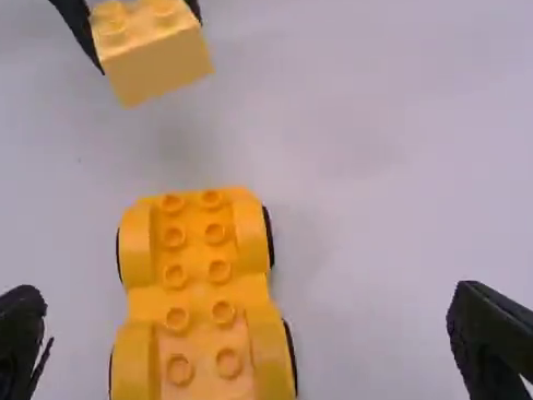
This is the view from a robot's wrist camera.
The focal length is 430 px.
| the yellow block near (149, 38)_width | 3.1 centimeters |
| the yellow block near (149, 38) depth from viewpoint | 12.8 centimeters |
